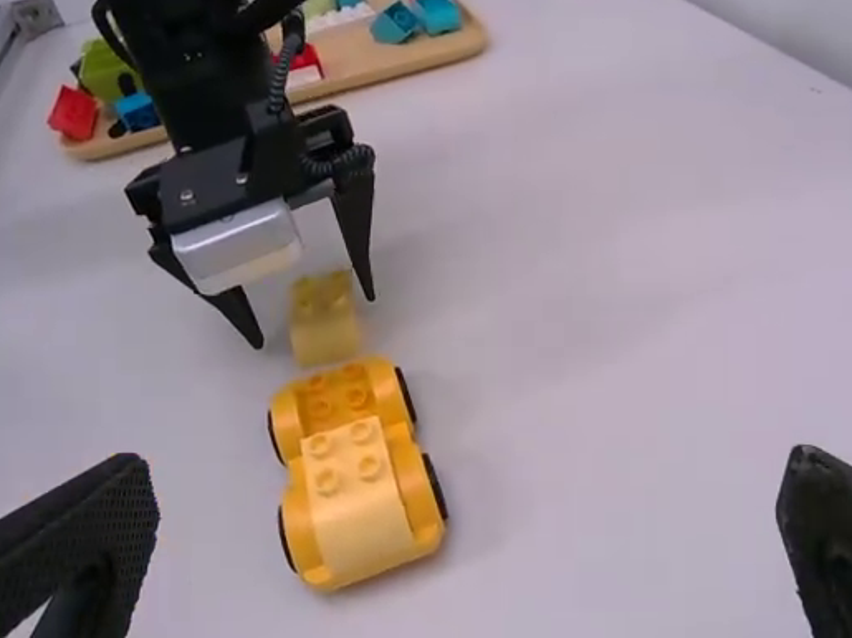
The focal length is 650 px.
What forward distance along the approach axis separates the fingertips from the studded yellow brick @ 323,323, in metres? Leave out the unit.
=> 0.210
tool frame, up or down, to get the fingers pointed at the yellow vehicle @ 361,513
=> down
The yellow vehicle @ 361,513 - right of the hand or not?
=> no
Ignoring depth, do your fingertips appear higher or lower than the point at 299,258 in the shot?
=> lower
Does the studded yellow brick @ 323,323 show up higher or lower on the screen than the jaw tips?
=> higher
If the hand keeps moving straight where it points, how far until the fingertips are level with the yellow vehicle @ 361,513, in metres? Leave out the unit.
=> 0.093
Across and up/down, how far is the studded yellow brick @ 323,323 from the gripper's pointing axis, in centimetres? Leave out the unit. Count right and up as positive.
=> -7.1, -10.5
